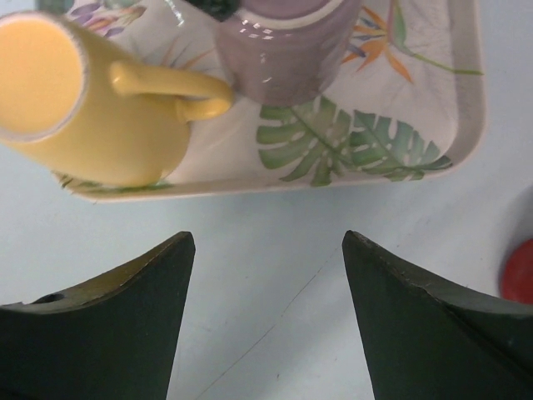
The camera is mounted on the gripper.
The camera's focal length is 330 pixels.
Is the strip of image to the left of the yellow mug narrower than the strip to its right?
=> yes
If I nudge the yellow mug horizontally to increase its separation from the gripper, does it move right or left?
=> left
